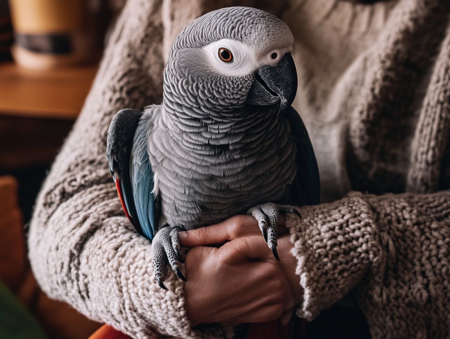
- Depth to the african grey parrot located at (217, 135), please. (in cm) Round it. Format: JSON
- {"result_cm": 54}
